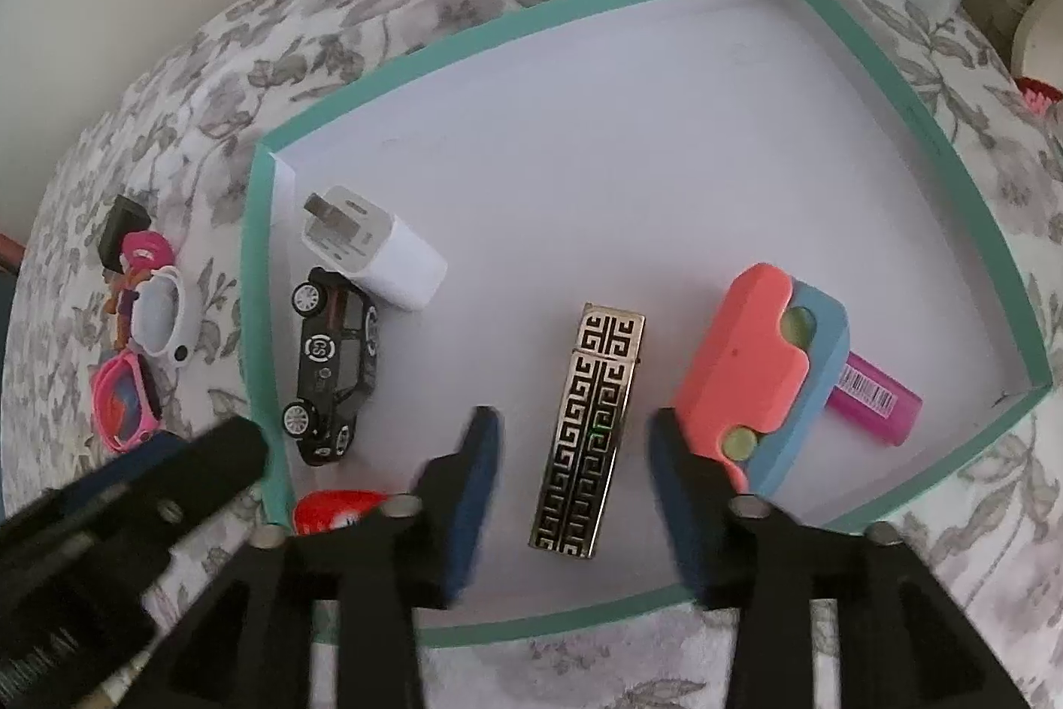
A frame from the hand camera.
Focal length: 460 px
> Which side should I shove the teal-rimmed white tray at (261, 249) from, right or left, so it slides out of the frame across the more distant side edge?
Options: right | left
left
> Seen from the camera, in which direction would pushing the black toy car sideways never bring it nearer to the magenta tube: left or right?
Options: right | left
left
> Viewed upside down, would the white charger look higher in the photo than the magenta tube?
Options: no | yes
no
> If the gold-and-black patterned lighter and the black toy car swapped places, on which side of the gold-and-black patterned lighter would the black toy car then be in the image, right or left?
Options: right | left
right
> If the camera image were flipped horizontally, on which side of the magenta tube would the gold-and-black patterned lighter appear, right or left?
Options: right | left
right
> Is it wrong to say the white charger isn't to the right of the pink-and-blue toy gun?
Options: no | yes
no
